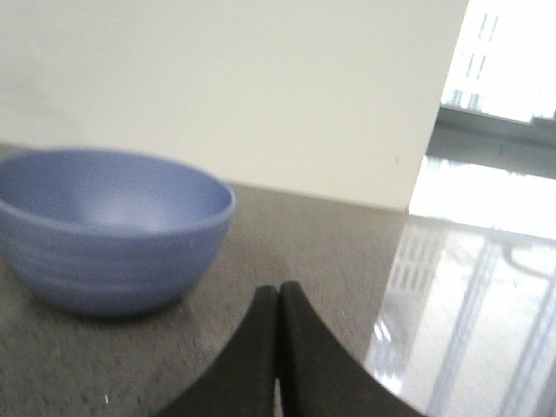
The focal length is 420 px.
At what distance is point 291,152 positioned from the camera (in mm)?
590

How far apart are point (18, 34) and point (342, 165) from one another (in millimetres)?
431

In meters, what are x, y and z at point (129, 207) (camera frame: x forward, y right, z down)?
(0.365, -0.130, 0.007)

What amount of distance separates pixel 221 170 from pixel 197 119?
76 mm

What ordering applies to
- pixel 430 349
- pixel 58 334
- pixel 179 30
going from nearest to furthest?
1. pixel 58 334
2. pixel 430 349
3. pixel 179 30

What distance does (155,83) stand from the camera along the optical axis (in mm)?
535

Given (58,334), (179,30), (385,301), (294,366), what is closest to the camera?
(294,366)

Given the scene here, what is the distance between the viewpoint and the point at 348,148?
0.598 metres

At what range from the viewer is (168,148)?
0.565 metres

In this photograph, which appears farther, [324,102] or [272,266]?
[324,102]

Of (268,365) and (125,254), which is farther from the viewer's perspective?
(125,254)

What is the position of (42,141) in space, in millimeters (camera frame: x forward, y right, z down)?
(540, -301, -73)

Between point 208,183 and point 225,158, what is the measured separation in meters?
0.224

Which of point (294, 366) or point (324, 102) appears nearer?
point (294, 366)

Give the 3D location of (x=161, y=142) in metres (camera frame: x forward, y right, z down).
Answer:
(0.561, -0.158, -0.074)

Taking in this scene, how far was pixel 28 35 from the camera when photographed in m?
0.498

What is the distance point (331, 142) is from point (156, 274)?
1.310 feet

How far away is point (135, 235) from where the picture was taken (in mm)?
220

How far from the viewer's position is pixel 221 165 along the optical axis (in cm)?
58.3

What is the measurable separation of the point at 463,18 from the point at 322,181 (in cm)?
27.8

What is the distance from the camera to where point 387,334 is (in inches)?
12.37

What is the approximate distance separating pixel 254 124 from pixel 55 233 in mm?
386

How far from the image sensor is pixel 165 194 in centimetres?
37.2
